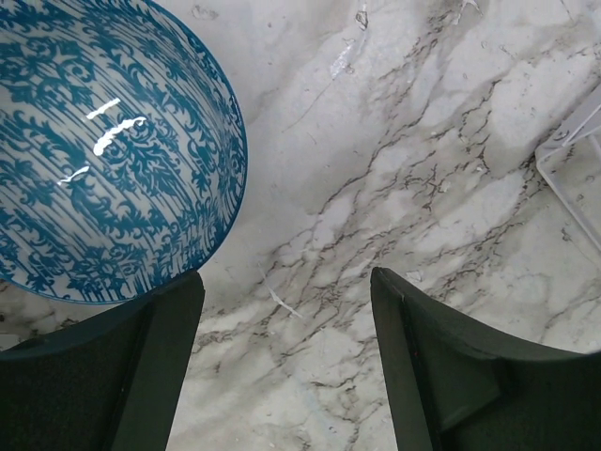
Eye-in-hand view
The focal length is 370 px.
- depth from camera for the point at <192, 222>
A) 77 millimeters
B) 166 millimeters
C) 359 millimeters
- B) 166 millimeters
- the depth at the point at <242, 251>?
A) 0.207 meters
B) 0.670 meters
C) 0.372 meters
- A) 0.207 meters
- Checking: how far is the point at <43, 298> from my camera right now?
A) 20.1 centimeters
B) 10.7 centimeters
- A) 20.1 centimeters
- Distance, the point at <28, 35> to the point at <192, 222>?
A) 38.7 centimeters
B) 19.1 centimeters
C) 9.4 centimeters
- C) 9.4 centimeters
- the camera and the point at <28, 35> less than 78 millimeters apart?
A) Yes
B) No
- B) No
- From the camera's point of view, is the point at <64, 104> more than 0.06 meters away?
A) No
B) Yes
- B) Yes
